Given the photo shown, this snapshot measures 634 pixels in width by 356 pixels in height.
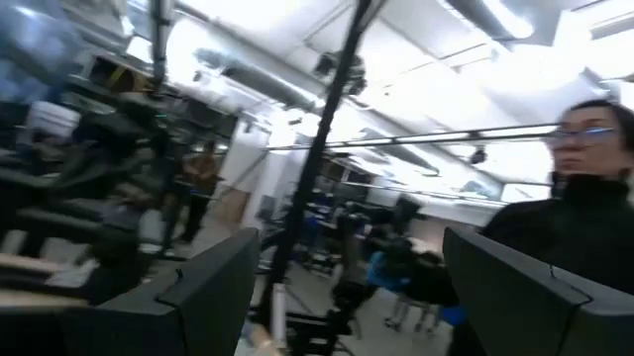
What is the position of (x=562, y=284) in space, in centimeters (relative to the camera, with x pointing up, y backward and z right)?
(-2.1, -6.5, 5.0)

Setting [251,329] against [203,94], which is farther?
[203,94]

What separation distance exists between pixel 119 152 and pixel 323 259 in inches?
249.63

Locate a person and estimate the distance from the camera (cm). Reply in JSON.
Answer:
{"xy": [584, 188], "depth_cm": 67.8}

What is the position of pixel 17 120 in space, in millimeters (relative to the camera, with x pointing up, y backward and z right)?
(213, -1107, -1053)

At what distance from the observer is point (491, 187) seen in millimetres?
5450

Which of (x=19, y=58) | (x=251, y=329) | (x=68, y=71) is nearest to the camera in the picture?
(x=251, y=329)

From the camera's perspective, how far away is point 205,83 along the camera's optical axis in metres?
5.201

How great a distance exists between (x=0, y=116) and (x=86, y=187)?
92.2cm

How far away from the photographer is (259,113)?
5472mm

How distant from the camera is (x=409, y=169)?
555.3 cm

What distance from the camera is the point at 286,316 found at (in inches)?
33.75

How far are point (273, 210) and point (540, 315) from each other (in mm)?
5790

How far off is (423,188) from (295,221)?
5085mm

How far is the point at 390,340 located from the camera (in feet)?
12.845

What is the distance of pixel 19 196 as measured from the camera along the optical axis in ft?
2.847

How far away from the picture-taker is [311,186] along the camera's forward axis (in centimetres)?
83.6

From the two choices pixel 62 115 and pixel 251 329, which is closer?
pixel 251 329
